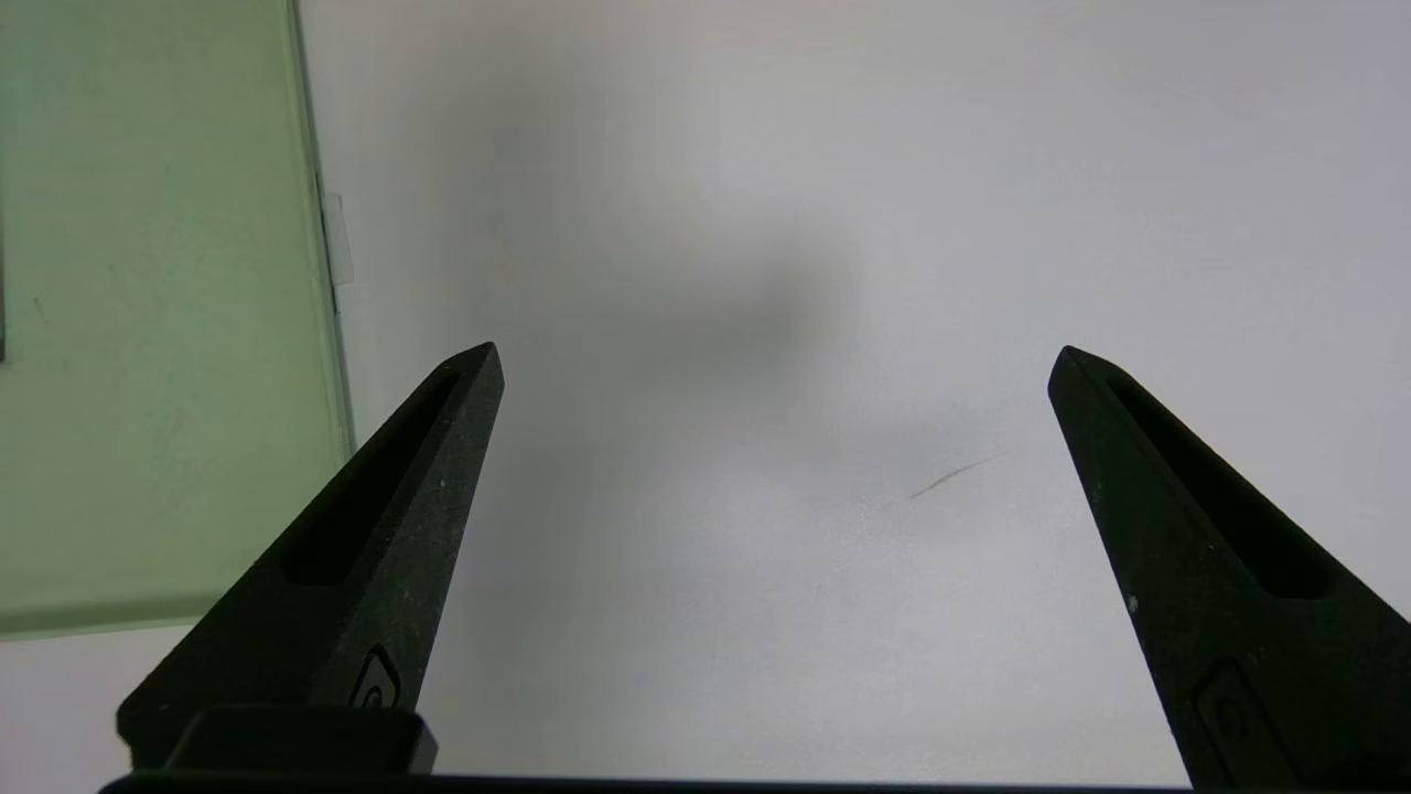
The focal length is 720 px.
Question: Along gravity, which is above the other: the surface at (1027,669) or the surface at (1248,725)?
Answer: surface at (1248,725)

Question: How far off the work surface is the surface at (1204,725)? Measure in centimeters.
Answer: 16.7

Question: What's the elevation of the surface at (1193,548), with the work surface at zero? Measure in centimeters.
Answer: 16.4

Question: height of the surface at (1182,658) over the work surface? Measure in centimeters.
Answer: 16.2

